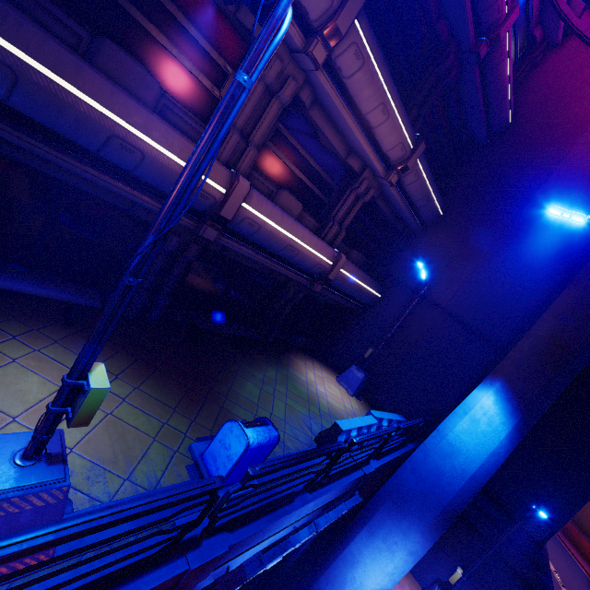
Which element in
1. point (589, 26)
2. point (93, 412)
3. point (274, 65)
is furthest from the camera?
point (589, 26)

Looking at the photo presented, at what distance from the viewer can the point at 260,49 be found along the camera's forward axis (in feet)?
7.18

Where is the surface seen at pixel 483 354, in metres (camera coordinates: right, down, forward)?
(8.26, 2.60, 12.92)

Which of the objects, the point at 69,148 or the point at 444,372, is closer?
the point at 69,148

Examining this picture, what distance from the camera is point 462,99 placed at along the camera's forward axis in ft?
38.4

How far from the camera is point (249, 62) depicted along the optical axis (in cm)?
220

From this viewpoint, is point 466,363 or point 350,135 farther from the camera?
point 466,363

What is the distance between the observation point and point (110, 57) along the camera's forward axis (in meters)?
5.20

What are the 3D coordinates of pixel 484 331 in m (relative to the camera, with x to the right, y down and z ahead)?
(8.20, 1.58, 12.77)

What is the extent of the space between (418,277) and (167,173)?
9.98 m

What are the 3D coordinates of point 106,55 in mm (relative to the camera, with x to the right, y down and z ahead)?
(-3295, -4181, 5156)

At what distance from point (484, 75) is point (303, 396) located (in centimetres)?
1325

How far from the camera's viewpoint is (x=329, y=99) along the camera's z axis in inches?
303

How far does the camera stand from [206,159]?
2391 millimetres

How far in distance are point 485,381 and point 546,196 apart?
27.1 feet

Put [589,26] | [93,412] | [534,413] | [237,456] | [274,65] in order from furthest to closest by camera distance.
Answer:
[589,26], [534,413], [274,65], [237,456], [93,412]

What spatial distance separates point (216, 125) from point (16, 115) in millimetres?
4641

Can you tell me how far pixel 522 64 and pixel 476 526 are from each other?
62.8 ft

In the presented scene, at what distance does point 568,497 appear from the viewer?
1036cm

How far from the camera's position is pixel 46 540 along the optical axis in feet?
6.79

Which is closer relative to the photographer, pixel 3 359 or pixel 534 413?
pixel 3 359

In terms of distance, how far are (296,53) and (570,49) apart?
13.7 meters

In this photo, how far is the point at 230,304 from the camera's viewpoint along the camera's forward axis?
10.6 meters
